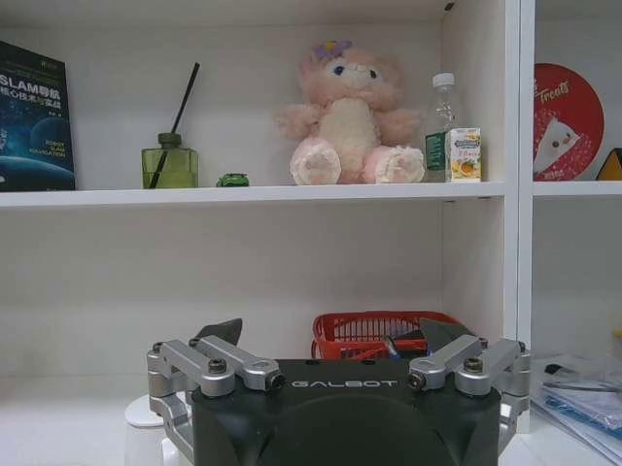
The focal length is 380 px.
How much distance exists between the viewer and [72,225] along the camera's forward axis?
731 mm

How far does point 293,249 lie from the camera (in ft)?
2.41

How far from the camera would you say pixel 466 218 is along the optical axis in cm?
62.5

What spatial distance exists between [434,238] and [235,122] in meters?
0.44

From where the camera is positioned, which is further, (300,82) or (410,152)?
(300,82)

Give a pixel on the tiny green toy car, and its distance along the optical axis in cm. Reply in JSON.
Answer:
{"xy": [231, 179], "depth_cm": 53.2}

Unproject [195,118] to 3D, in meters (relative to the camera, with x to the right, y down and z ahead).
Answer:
(-0.220, -0.229, 0.722)

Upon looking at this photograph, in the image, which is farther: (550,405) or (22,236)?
(22,236)

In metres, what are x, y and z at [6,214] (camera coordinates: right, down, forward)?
(-0.533, -0.045, 0.661)

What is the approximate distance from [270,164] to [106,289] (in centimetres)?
40.1

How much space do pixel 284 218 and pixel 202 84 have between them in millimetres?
295

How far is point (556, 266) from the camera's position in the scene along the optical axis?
0.74 meters

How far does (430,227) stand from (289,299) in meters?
0.30

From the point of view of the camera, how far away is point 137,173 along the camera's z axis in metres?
0.73

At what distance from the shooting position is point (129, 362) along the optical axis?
747mm

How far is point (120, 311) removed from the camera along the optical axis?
741mm

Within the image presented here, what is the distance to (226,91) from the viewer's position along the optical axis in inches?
28.24

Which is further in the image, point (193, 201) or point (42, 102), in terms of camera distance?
point (42, 102)

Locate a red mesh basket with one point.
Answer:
(379, 333)
